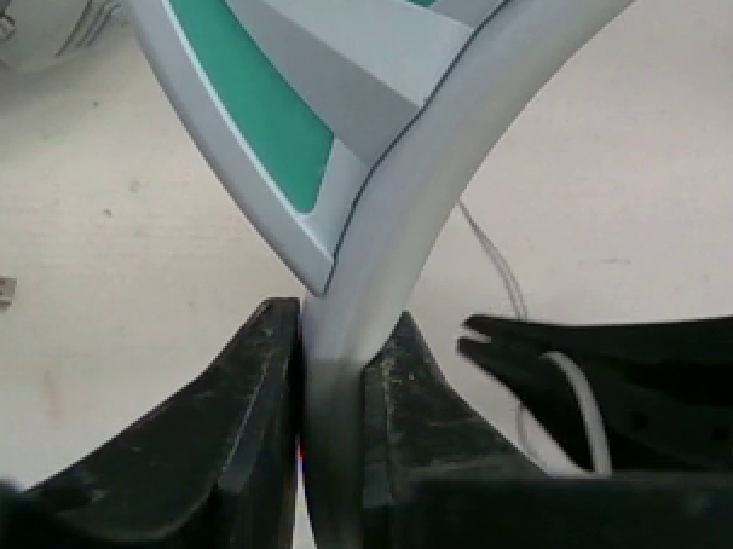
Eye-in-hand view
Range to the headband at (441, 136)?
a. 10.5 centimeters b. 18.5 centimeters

a

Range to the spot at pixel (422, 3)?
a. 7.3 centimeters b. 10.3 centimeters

b

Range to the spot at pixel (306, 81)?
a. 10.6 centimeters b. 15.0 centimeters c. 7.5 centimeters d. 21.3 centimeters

a

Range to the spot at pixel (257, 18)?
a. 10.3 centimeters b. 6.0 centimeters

a

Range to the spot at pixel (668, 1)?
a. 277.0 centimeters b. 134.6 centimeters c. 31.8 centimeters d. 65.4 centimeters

d

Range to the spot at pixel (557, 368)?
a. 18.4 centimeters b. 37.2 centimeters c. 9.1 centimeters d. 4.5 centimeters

b

